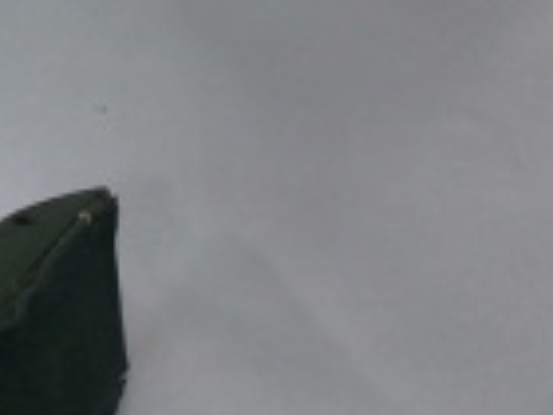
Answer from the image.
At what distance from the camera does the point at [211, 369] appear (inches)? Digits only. 4.1
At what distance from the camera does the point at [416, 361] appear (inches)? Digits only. 4.0
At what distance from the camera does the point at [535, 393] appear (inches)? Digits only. 3.9
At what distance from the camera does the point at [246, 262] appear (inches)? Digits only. 4.4
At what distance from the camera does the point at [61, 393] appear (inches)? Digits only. 3.1
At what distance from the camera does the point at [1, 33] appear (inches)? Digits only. 5.2
